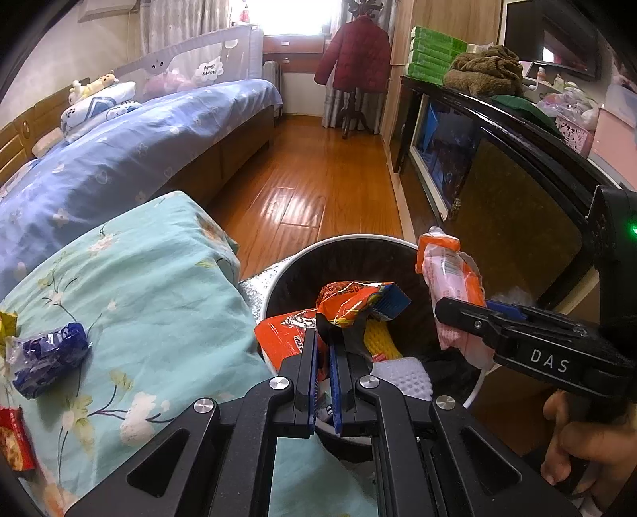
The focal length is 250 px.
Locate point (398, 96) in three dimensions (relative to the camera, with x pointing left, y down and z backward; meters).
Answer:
(-0.500, -1.172, -1.322)

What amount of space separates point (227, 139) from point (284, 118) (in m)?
1.59

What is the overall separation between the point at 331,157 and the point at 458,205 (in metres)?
1.20

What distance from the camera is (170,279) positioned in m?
0.19

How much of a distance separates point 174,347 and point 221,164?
3.490 ft

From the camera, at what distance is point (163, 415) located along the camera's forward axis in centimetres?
12.5

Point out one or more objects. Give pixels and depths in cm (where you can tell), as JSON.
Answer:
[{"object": "blue-covered bed", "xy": [120, 151]}, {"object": "round bin", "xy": [398, 243]}, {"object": "blue wrapper", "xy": [50, 358]}, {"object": "red packet", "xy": [14, 438]}, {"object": "teal floral cloth", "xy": [131, 286], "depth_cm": 18.4}, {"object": "dark cabinet", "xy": [518, 191], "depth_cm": 31.1}]

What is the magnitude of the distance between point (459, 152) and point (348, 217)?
60.9 cm

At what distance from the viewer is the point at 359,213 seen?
113.3 centimetres

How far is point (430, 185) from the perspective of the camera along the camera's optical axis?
0.80 m

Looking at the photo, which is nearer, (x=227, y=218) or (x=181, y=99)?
(x=181, y=99)

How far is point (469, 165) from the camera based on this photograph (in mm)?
504

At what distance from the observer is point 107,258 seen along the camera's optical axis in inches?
7.95

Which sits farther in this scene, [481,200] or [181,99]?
[181,99]

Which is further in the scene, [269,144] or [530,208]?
[269,144]

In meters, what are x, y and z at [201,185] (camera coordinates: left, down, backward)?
(0.469, -0.337, -0.853)

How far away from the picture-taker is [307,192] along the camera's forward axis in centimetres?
122.8

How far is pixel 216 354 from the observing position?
0.519 feet
